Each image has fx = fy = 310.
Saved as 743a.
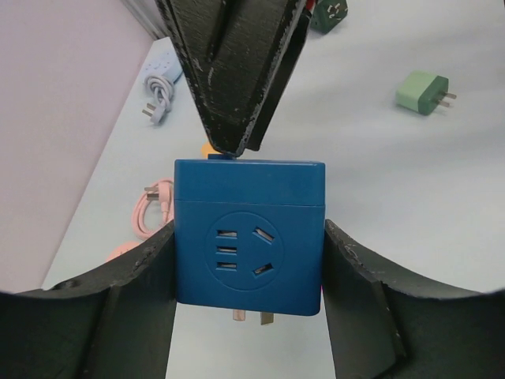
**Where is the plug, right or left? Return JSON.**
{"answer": "right"}

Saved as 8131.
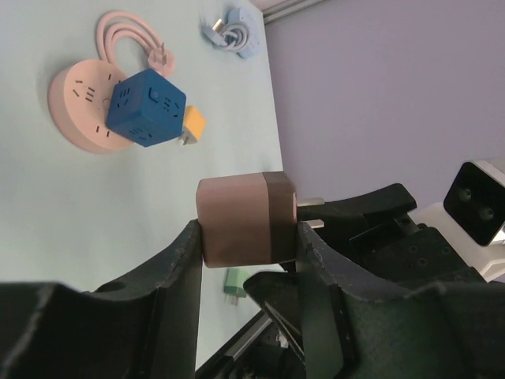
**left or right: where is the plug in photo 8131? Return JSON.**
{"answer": "left"}

